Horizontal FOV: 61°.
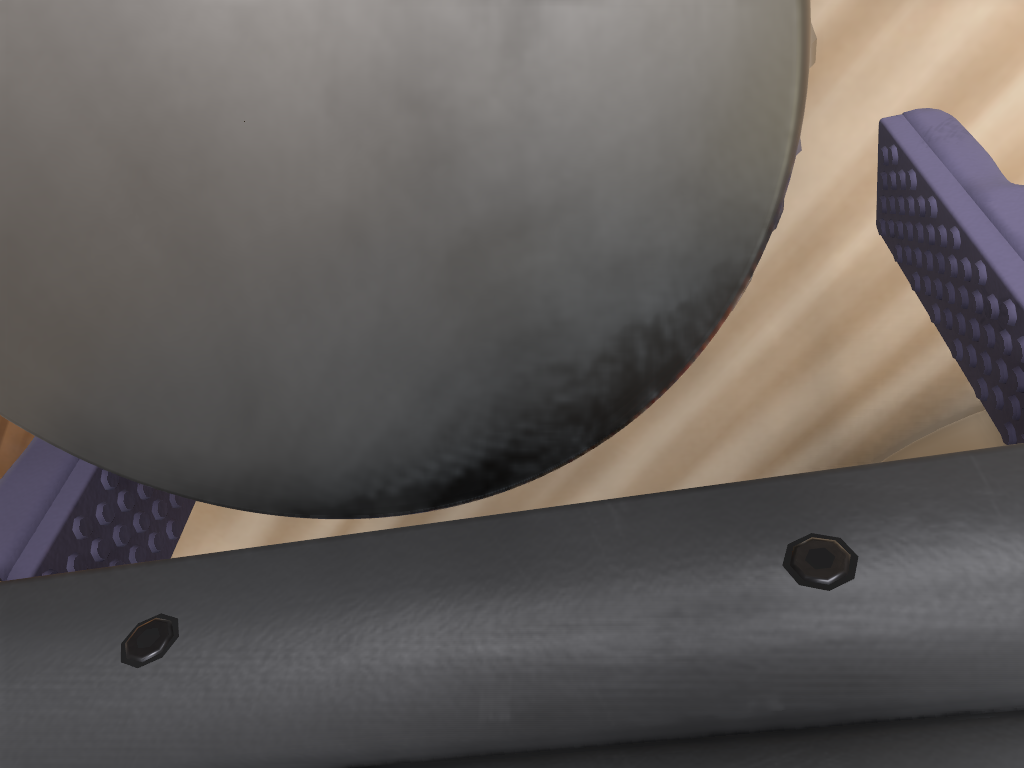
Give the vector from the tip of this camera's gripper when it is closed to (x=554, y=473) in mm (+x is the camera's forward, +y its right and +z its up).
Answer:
(111, 8, -52)

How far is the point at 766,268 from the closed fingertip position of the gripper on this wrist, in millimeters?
89

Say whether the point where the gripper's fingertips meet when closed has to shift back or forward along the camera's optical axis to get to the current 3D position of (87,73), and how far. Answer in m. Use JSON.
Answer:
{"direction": "back", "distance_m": 0.095}

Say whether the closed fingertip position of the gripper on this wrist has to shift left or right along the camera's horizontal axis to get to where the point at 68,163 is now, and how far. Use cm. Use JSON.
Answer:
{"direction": "left", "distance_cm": 3.6}

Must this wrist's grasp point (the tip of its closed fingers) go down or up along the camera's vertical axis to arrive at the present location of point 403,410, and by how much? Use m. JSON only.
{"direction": "down", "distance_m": 0.028}

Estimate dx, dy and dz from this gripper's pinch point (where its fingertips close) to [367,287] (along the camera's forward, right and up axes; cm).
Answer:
(-8.7, -1.6, -1.8)

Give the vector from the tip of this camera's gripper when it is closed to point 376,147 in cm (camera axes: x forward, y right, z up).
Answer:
(-9.3, -1.4, -1.0)

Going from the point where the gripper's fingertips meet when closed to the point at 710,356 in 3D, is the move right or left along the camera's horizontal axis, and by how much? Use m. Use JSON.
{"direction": "right", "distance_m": 0.048}

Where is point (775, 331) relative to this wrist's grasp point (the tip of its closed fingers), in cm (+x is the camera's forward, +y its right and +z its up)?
(7.7, 6.4, -1.2)

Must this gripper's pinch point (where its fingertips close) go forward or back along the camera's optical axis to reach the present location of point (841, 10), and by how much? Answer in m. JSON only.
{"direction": "forward", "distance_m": 0.030}

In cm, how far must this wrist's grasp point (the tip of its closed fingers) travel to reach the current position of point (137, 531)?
7.9

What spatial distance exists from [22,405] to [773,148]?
0.062 m

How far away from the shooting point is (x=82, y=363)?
6.9cm

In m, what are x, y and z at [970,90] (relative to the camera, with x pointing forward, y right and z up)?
(0.189, 0.100, 0.064)

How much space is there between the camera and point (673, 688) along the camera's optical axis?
0.177 ft

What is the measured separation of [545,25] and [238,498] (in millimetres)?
49

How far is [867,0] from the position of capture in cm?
17.9

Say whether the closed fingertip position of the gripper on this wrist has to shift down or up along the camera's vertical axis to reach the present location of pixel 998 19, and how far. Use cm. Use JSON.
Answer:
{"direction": "up", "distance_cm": 5.1}

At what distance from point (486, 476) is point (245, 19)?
4.0 centimetres

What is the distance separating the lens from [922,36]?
0.601 feet
